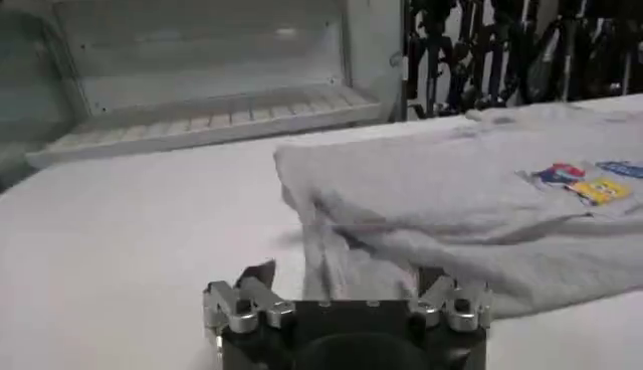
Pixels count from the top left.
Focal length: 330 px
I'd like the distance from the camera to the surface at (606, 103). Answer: 61.3 centimetres
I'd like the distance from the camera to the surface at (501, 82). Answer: 132.4 centimetres
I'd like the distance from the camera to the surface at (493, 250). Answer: 26.3 centimetres
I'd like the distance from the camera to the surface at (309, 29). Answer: 117.0 centimetres
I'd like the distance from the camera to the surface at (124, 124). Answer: 97.6 centimetres
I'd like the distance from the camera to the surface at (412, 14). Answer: 111.6 centimetres
